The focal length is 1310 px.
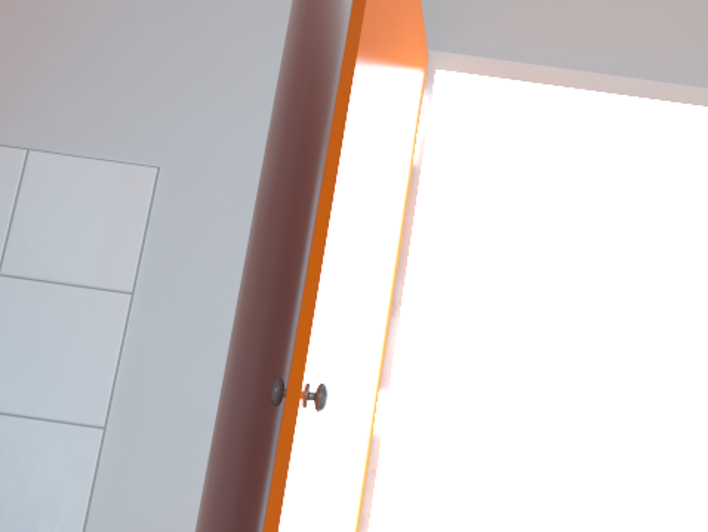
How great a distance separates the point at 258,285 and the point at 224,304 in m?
0.20

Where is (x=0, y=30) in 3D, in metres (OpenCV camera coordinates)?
(-0.51, -0.34, 1.94)

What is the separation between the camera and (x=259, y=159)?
1877 millimetres

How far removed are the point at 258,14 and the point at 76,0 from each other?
0.27m

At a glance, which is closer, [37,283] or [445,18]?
[37,283]

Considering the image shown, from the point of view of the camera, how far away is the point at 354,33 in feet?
6.26

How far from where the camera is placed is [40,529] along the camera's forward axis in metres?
1.74

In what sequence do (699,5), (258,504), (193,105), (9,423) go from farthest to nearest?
(699,5), (258,504), (193,105), (9,423)

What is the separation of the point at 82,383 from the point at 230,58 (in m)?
0.51

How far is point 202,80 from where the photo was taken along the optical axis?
6.27ft

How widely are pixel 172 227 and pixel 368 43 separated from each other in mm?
416

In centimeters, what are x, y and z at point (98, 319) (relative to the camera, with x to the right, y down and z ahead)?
(-35, 7, 182)

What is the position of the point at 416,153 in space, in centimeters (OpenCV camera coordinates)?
(14, -24, 281)

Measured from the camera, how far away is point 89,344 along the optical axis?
1.81 m

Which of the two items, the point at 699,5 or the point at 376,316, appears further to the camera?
the point at 699,5

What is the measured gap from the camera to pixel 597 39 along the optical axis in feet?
9.53

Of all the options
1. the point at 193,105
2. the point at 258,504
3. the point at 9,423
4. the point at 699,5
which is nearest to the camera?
the point at 9,423

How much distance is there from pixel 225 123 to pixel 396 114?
0.59m

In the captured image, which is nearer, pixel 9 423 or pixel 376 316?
pixel 9 423

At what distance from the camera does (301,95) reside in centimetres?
222

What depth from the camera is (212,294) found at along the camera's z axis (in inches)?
71.9

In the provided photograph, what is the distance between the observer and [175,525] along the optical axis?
5.73 ft

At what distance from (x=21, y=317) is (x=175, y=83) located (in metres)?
0.40
